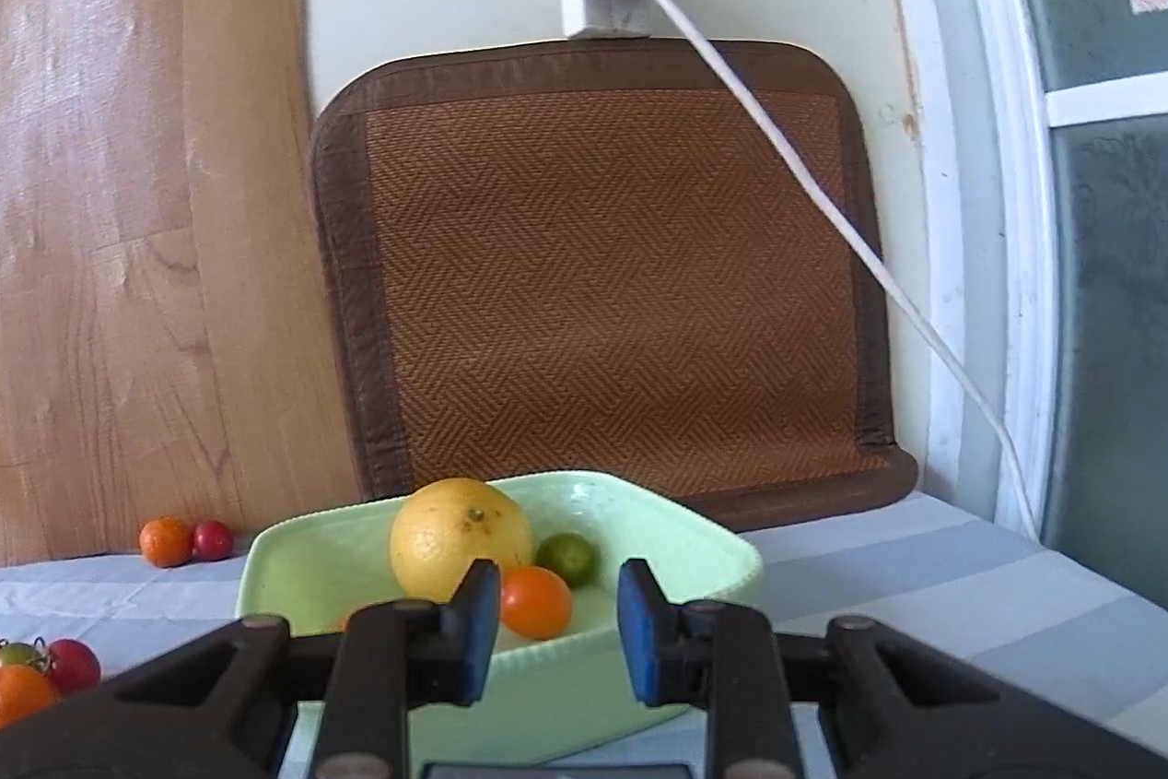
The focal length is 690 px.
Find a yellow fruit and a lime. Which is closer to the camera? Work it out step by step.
Yellow fruit: pixel (456, 522), depth ≈ 28.0 cm
Lime: pixel (573, 555), depth ≈ 31.7 cm
Comparison: 28.0 < 31.7
Closer: yellow fruit
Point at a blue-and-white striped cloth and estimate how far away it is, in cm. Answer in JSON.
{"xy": [927, 568], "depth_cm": 29.9}
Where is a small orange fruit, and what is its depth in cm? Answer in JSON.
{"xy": [164, 543], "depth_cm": 40.8}
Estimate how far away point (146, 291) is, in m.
0.410
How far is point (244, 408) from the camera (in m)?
0.435
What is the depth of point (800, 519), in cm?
40.3
